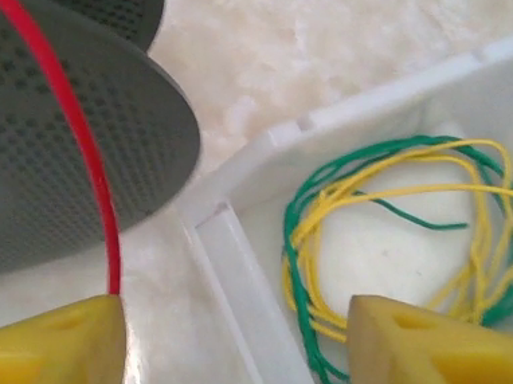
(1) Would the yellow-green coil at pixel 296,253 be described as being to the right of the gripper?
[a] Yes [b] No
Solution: a
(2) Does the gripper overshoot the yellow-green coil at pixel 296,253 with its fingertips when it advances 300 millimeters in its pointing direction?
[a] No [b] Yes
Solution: b
